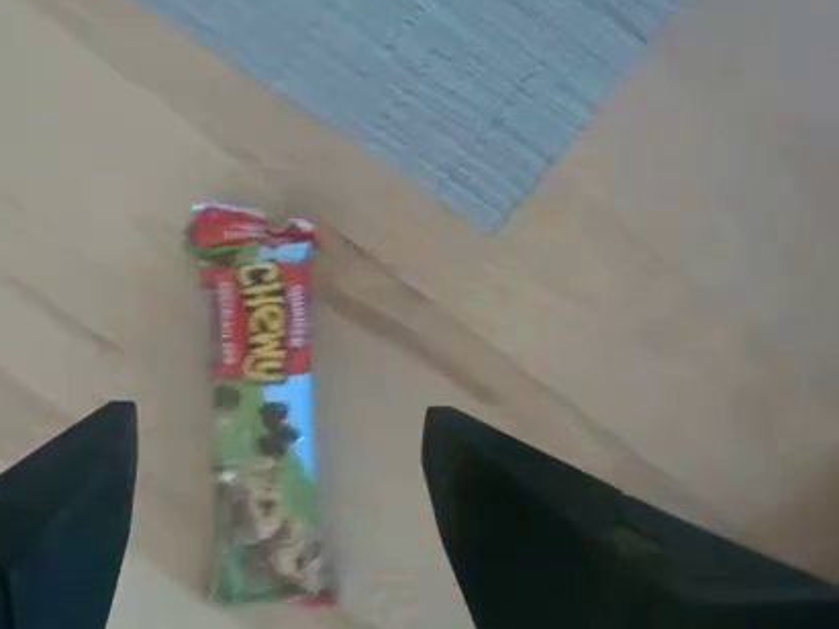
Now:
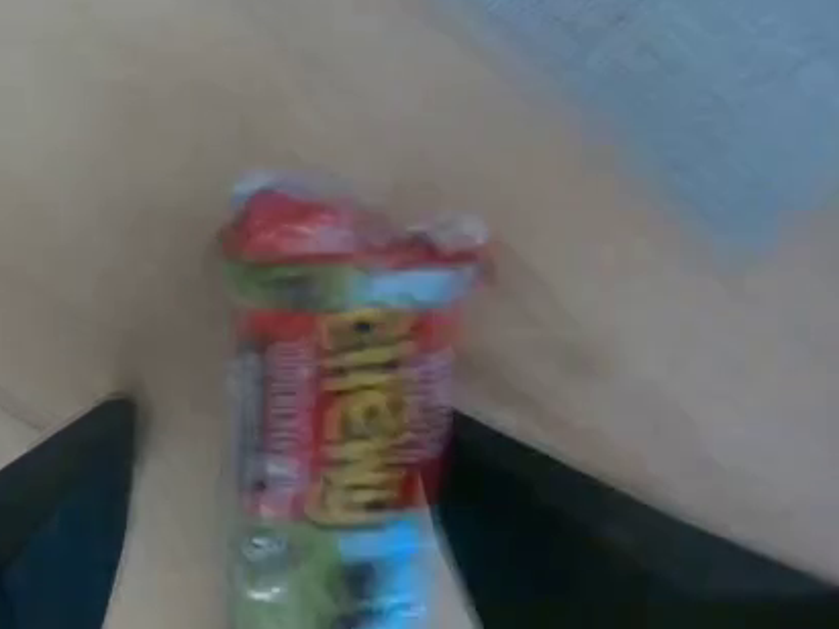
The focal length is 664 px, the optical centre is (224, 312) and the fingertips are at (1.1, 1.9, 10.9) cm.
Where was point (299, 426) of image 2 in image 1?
[233, 325]
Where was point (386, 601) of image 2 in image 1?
[289, 427]
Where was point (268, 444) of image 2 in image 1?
[219, 337]
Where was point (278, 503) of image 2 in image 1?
[226, 369]
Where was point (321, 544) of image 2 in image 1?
[249, 393]
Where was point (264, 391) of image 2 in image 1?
[215, 308]
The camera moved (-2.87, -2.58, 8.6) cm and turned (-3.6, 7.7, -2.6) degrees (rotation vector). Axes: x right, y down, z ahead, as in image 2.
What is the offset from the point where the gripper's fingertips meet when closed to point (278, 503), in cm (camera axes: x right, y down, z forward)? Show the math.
Same point in image 1: (226, 369)
Lens distortion: small
Corrected for the turn = (226, 369) rotated by (3.6, -7.7, 2.6) degrees = (135, 325)
Shift in y = 325 − 503 = -178 px
Pixels from centre = 325 − 312 = 13 px
Depth = (focal length × move down − pixels from centre × move ahead) / shift = (664 × (-2.58) − 13 × 8.6) / (-178) = (-1713.12 − 111.8) / (-178) = -1824.92 / (-178) = 10.3 cm
Right of the camera = (x − centre x) × depth / focal length = (278 − 224) × 10.3 / 664 = 0.8 cm
Down from the camera = (y − centre y) × depth / focal length = (503 − 312) × 10.3 / 664 = 3.0 cm
Offset = (right, down, depth) − fingertips = (0.8, 3.0, 10.3) − (1.1, 1.9, 10.9) = (-0.3, 1.1, -0.6) cm
Between the fingers? yes
